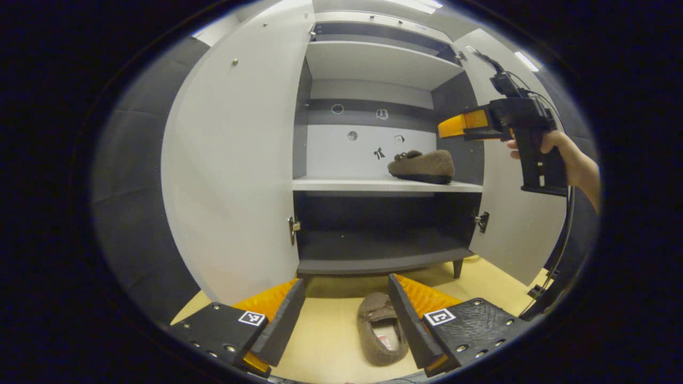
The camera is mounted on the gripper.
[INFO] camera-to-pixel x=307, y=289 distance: 36.4 centimeters
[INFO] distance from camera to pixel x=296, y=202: 35.7 centimeters
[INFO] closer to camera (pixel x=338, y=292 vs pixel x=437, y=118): pixel x=338, y=292
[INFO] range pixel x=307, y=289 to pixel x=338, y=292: 7.7 centimeters
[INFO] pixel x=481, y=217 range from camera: 30.7 centimeters
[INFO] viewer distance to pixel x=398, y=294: 10.5 centimeters
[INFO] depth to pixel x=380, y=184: 30.1 centimeters
